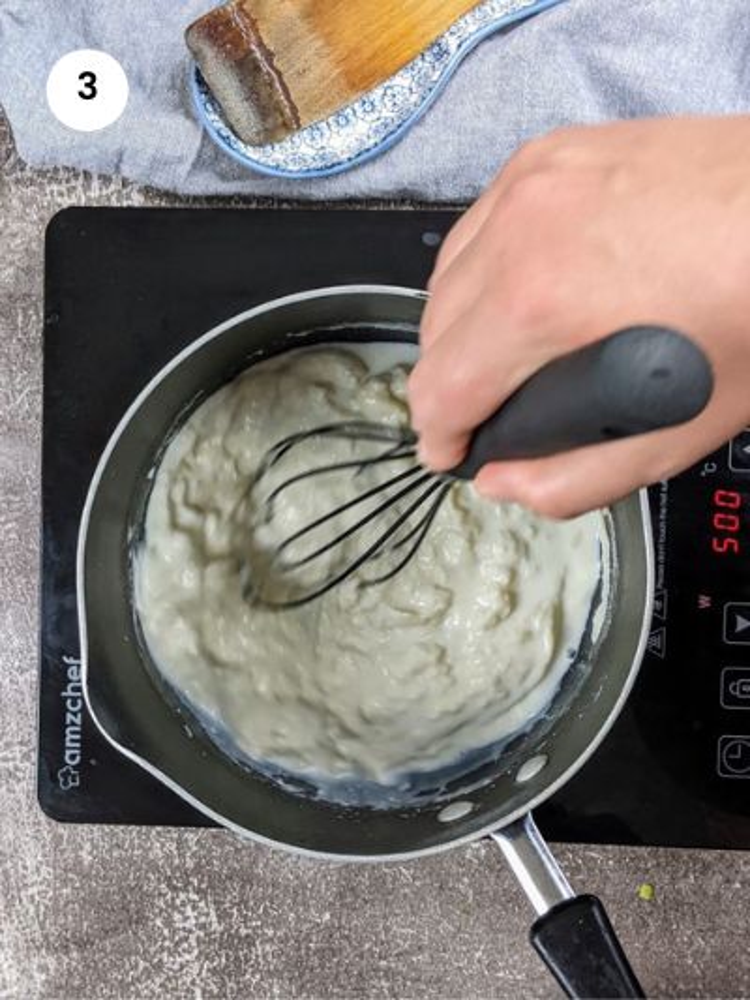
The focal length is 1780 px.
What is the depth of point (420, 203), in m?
0.785
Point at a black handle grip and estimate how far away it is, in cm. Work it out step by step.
Location: (597, 398)
Opposite edges: (450, 471), (705, 357)
Size in pixels = sqrt((705 - 450)**2 + (471 - 357)**2) = 279 px
Real size ~ 7.9 cm
Depth = focal length * real size / size in pixels = 1780 * 7.9 / 279 = 50.4 cm
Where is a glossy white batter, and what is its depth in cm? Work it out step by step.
Location: (349, 638)
Opposite edges: (154, 488), (548, 698)
Size in pixels = sqrt((548 - 154)**2 + (698 - 488)**2) = 446 px
Real size ~ 18.1 cm
Depth = focal length * real size / size in pixels = 1780 * 18.1 / 446 = 72.2 cm
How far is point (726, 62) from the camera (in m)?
0.768
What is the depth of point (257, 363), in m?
0.719
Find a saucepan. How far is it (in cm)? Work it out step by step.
Location: (291, 803)
Opposite edges: (122, 421), (640, 995)
Size in pixels = sqrt((640 - 122)**2 + (995 - 421)**2) = 773 px
Real size ~ 30.0 cm
Depth = focal length * real size / size in pixels = 1780 * 30.0 / 773 = 69.1 cm
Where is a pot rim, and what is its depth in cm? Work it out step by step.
Location: (182, 790)
Opposite edges: (120, 419), (531, 807)
Size in pixels = sqrt((531 - 120)**2 + (807 - 419)**2) = 565 px
Real size ~ 20.8 cm
Depth = focal length * real size / size in pixels = 1780 * 20.8 / 565 = 65.5 cm
